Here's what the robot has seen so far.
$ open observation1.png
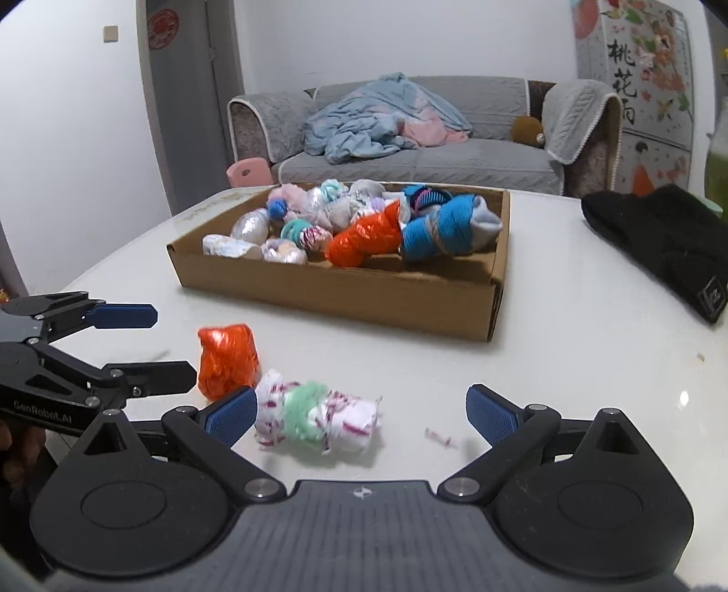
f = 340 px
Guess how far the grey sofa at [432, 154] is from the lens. It's roughly 121.1 cm from the lens.
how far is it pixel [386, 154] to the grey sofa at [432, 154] 18.4 cm or so.
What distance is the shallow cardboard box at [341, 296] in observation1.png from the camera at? Estimated at 23.9 cm.
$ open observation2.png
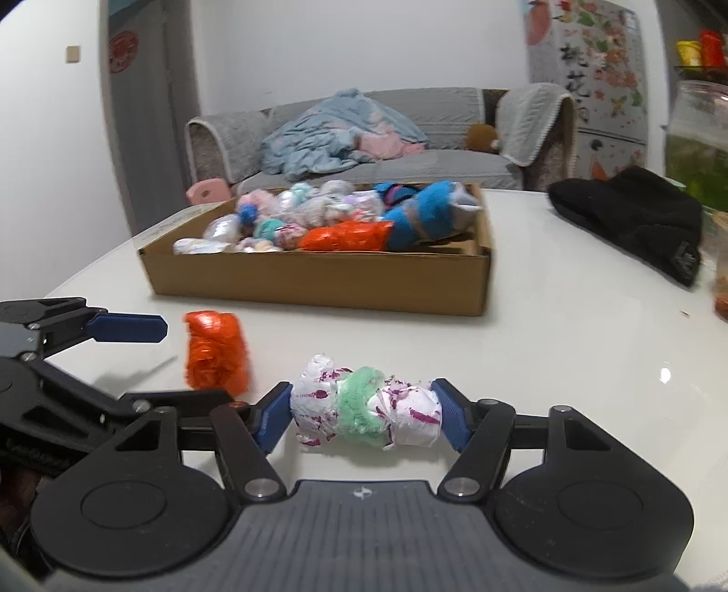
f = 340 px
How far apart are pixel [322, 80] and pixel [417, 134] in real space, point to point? Close to 66.5 cm.
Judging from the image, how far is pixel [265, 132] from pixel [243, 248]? It comes to 160.2 cm.
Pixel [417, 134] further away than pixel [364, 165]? Yes
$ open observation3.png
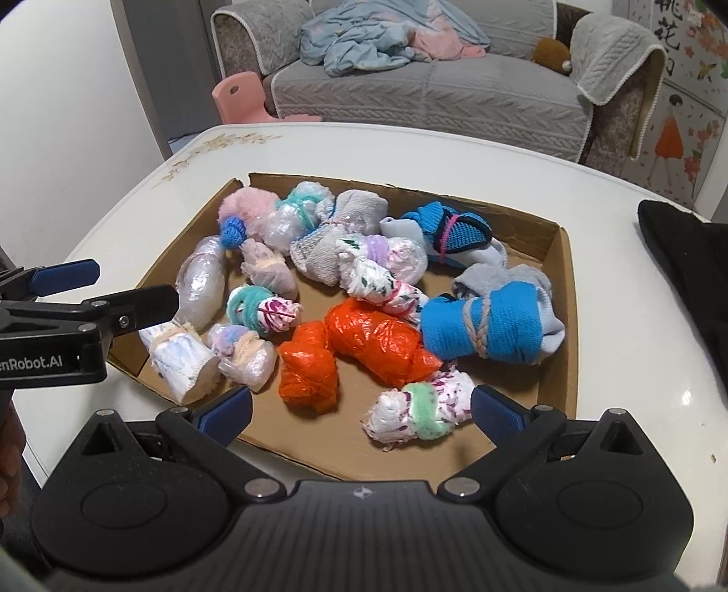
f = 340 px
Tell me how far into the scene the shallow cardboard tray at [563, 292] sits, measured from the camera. Somewhere near 20.2 cm.
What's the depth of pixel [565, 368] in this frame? That's 16.7 cm.
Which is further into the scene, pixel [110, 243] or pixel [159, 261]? Probably pixel [110, 243].
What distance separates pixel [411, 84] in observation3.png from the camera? The depth is 93.1 cm.
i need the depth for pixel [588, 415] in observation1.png Somewhere near 15.4 cm.
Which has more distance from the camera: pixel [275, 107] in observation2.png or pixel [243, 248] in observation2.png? Pixel [275, 107] in observation2.png, it's more distant.
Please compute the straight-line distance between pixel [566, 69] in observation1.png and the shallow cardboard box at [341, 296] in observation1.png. Close to 194.4 cm.
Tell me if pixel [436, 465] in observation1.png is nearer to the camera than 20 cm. Yes
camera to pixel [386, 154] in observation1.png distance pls That's 125.3 cm.
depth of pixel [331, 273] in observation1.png Roughly 22.9 cm from the viewpoint.
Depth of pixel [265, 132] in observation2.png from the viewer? Looks like 156.3 cm.
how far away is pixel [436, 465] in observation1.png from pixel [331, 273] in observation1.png About 14.1 cm.
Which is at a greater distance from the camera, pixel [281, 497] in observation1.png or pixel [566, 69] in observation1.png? Pixel [566, 69] in observation1.png is the more distant one.
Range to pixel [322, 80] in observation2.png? Roughly 160.8 cm.
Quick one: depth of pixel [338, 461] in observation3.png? The depth is 19.3 cm.
